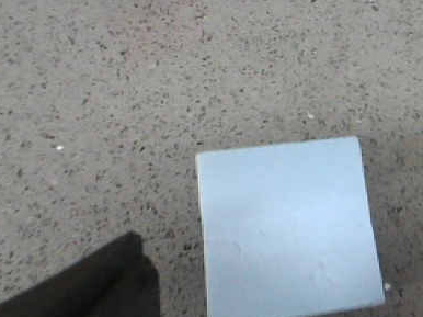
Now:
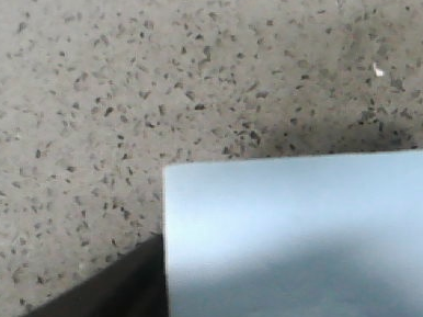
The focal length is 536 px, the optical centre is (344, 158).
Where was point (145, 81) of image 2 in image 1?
[165, 129]
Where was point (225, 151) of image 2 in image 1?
hidden
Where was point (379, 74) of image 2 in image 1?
[311, 117]
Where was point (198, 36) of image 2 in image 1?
[197, 100]
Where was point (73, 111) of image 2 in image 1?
[120, 150]
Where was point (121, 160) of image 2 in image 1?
[151, 178]
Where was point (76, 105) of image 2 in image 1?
[121, 146]
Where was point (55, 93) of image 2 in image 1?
[107, 140]
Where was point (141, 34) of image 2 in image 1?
[161, 101]
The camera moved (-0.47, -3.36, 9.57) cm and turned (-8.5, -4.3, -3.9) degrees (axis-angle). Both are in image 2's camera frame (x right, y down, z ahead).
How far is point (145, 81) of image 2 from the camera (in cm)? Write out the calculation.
Same point in image 1: (165, 129)
Lens distortion: small
Without the rotation = (165, 129) rotated by (8.5, 4.3, 3.9) degrees = (211, 39)
Shift in x = 211 − 145 = 66 px
Pixels from centre = 211 − 344 = -133 px
Depth = (focal length × move right − pixels from centre × move ahead) ÷ shift = (536 × (-0.47) − (-133) × 9.57) ÷ 66 = (-251.92 − (-1272.81)) ÷ 66 = 1020.89 ÷ 66 = 15.5 cm
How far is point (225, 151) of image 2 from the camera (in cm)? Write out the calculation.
Same point in image 1: hidden, so can't triangulate
Depth by eye ≈ 15.6 cm
